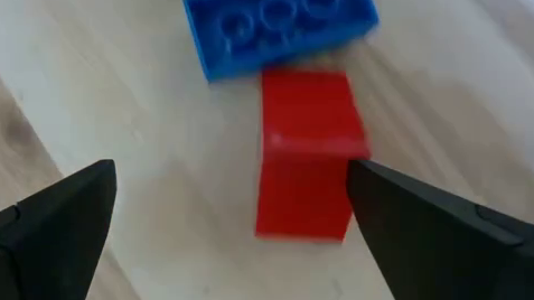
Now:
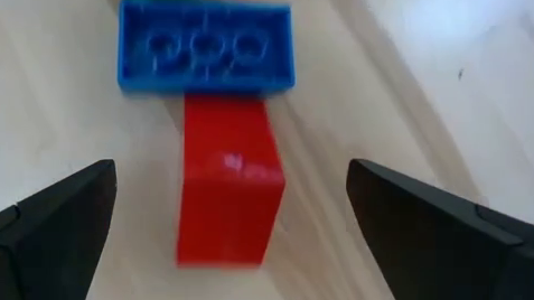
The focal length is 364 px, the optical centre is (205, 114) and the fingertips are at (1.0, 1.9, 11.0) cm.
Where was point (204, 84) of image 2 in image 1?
[282, 51]
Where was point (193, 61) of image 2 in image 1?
[266, 31]
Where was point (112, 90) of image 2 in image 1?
[198, 80]
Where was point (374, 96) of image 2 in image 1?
[469, 21]
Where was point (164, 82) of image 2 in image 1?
[241, 62]
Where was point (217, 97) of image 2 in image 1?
[296, 62]
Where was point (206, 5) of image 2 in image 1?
out of view
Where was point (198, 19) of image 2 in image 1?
out of view
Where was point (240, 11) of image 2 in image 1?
out of view
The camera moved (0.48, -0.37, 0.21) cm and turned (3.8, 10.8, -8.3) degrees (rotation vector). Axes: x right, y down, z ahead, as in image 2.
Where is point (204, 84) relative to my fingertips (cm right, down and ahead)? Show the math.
In image 1: (282, 51)
Lens distortion: small
With the camera's turn undone = (282, 51) rotated by (-3.8, -10.8, 8.3) degrees = (218, 83)
Shift in x = 218 - 204 = 14 px
Pixels from centre = 218 - 205 = 13 px
Depth = (focal length × move right - pixels from centre × move ahead) / shift = (364 × 0.48 - 13 × 0.21) / 14 = (174.72 - 2.73) / 14 = 171.99 / 14 = 12.3 cm
Right of the camera = (x - centre x) × depth / focal length = (204 - 205) × 12.3 / 364 = 0.0 cm
Down from the camera = (y - centre y) × depth / focal length = (84 - 114) × 12.3 / 364 = -1.0 cm
Offset = (right, down, depth) - fingertips = (0.0, -1.0, 12.3) - (1.0, 1.9, 11.0) = (-1.0, -2.9, 1.3) cm
Between the fingers? no
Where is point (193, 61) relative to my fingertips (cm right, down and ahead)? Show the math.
In image 1: (266, 31)
Lens distortion: small, but the parallax is too slight for a reliable depth
Depth by eye ≈ 13.1 cm
Right of the camera = (x - centre x) × depth / focal length = (193 - 205) × 13.1 / 364 = -0.4 cm
Down from the camera = (y - centre y) × depth / focal length = (61 - 114) × 13.1 / 364 = -1.9 cm
Offset = (right, down, depth) - fingertips = (-0.4, -1.9, 13.1) - (1.0, 1.9, 11.0) = (-1.4, -3.8, 2.1) cm
Between the fingers? no
